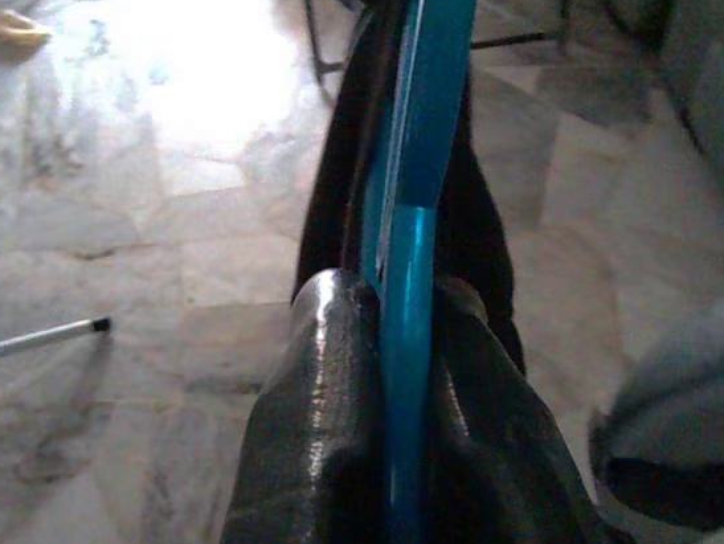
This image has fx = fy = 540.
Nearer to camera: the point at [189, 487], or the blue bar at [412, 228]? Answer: the blue bar at [412, 228]
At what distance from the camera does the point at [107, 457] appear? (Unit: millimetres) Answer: 778 mm
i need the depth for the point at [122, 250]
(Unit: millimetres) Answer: 972 mm
